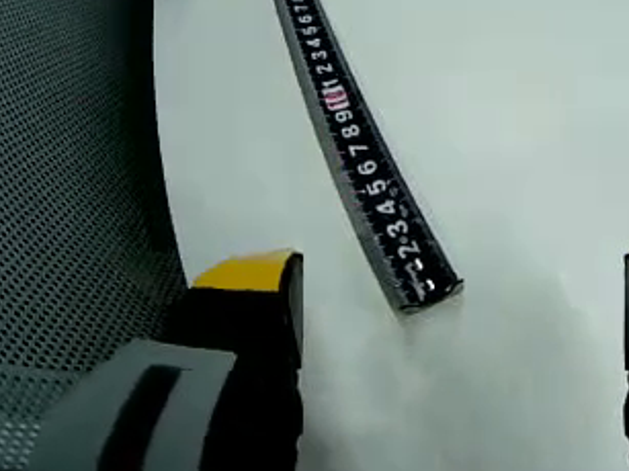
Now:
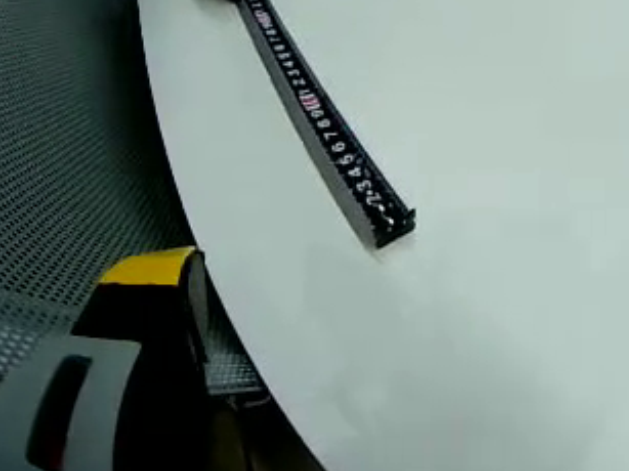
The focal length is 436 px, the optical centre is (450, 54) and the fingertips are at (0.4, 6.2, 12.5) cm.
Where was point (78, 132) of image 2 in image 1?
[67, 141]
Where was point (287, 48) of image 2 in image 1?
[316, 19]
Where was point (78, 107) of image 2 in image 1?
[71, 107]
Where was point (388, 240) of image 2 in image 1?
[420, 306]
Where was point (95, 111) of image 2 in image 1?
[90, 113]
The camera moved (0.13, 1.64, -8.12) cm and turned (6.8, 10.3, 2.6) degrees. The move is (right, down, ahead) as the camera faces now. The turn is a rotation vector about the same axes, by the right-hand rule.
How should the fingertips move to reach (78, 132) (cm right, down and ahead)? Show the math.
Same point in image 1: (67, 141)
Lens distortion: too large to triangulate
Estimated depth: about 19.1 cm
Right of the camera: about -22.7 cm
Down from the camera: about 4.7 cm
From the fingertips = (right, down, depth) - fingertips = (-22.7, 4.7, 19.1) - (0.4, 6.2, 12.5) = (-23.1, -1.5, 6.6) cm
Between the fingers? no
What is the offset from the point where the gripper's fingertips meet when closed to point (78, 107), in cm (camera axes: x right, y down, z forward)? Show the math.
Same point in image 1: (71, 107)
Lens distortion: too large to triangulate
Estimated depth: about 20.4 cm
Right of the camera: about -24.0 cm
Down from the camera: about 3.4 cm
From the fingertips = (right, down, depth) - fingertips = (-24.0, 3.4, 20.4) - (0.4, 6.2, 12.5) = (-24.4, -2.8, 7.9) cm
Between the fingers? no
